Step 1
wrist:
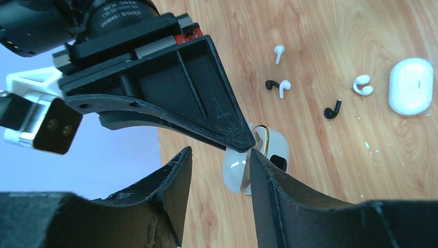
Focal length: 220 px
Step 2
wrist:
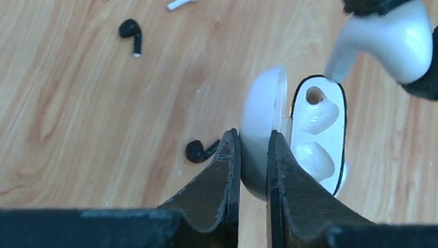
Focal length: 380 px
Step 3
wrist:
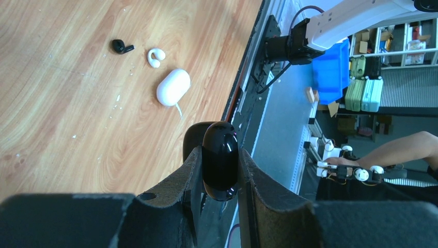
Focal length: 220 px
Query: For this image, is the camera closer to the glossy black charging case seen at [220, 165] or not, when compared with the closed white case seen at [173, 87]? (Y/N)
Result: Y
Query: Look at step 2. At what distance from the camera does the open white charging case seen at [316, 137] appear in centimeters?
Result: 15.0
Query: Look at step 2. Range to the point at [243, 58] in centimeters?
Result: 33.0
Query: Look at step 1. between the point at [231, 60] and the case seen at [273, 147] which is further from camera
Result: point at [231, 60]
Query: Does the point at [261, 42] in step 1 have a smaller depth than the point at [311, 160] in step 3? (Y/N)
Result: Y
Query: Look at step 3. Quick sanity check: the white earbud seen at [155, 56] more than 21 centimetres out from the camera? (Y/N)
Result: Y
